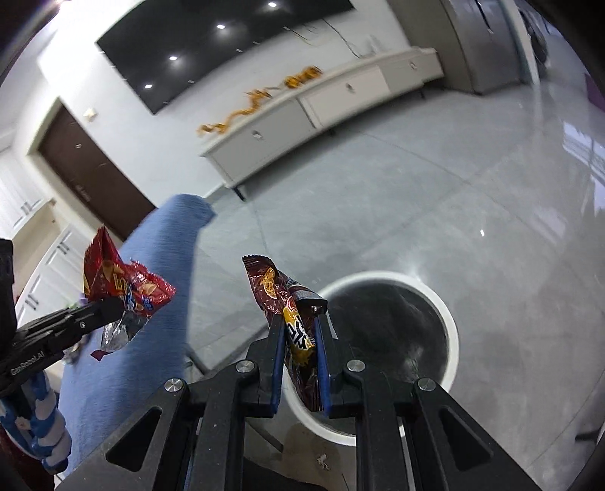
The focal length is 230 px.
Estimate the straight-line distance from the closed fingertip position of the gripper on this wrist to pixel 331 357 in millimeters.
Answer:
48

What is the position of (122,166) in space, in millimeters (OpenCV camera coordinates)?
(-1275, -700, 1221)

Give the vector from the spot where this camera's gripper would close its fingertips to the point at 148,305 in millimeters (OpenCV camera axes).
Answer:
(-104, -7, 4)

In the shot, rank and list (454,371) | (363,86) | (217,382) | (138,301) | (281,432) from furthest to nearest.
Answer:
(363,86) > (281,432) > (454,371) > (138,301) > (217,382)

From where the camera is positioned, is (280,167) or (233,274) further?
(280,167)

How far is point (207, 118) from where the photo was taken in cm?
123.2

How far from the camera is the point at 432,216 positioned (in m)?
0.653

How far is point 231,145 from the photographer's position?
115.8cm

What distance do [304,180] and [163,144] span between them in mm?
1031

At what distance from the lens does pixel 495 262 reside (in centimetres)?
45.9

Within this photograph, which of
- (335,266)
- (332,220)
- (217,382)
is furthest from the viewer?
(332,220)

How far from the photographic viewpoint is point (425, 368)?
1.137 feet

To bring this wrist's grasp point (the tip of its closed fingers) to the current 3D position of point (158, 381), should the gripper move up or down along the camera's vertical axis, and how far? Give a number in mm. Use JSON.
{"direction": "down", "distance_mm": 85}

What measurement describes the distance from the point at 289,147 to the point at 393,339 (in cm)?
121.9

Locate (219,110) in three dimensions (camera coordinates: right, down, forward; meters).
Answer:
(-0.517, -0.997, 1.221)

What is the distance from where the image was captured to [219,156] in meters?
1.174

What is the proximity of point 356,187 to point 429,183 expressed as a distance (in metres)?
0.315

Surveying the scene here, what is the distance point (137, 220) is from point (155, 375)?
2535 millimetres

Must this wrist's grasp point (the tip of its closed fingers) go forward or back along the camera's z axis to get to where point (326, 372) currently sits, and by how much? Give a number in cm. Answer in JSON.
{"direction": "back", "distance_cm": 5.4}

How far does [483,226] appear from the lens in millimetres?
531

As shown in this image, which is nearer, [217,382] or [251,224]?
[217,382]

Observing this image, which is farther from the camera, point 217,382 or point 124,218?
point 124,218

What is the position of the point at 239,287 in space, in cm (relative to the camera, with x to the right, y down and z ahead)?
(-23.6, 9.7, 90.5)

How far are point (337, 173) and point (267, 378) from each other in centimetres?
112.0

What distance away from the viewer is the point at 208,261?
115.6 centimetres

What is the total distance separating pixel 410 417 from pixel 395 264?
0.625m

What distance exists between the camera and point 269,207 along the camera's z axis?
3.852 feet
